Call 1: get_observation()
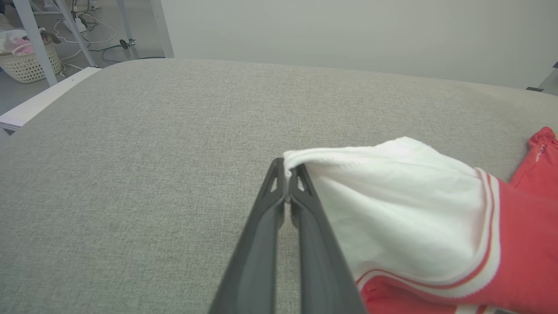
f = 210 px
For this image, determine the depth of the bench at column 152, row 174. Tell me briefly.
About 20.2 cm from the camera.
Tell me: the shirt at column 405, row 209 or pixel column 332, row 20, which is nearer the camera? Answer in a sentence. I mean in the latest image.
Pretty sure it's the shirt at column 405, row 209.
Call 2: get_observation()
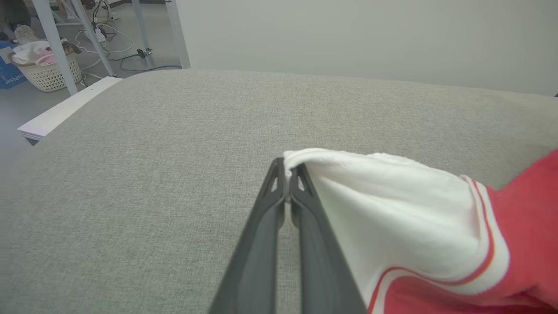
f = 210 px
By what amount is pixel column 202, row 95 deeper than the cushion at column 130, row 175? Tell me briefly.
Just about 11.0 cm.
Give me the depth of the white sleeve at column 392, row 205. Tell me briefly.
Approximately 10.3 cm.
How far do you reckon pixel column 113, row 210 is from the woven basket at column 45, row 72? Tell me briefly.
roughly 130.7 cm
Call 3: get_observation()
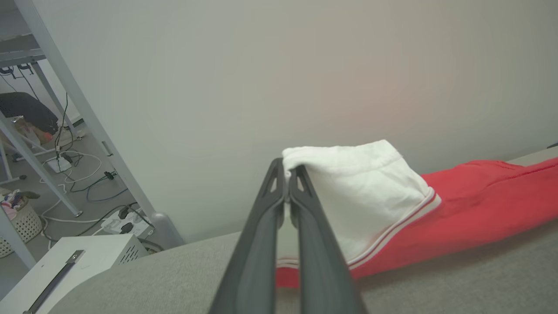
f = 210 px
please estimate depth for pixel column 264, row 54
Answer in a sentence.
I'd say 36.3 cm.
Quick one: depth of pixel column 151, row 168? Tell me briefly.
About 45.6 cm.
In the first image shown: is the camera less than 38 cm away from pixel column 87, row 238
yes
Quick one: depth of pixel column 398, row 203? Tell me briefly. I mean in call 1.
10.4 cm, roughly.
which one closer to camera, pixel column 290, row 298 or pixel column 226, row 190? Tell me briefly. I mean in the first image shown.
Closer: pixel column 290, row 298
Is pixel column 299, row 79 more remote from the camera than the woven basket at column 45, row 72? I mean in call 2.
no
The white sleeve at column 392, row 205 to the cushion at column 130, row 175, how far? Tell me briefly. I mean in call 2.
Estimated: 22.9 cm.
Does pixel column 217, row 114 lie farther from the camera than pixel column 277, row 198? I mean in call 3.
yes
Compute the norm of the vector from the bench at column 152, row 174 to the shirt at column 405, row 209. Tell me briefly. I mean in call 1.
approx 20.9 cm
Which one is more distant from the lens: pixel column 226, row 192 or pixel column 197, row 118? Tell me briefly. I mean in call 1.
Farther: pixel column 197, row 118
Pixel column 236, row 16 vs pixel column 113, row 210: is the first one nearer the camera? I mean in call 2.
no
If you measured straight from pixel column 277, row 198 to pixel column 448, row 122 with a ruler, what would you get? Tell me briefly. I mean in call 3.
54.3 cm or so.
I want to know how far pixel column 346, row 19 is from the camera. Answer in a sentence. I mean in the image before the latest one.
The camera is 52.2 cm from pixel column 346, row 19.
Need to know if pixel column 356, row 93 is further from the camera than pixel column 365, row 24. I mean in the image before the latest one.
no
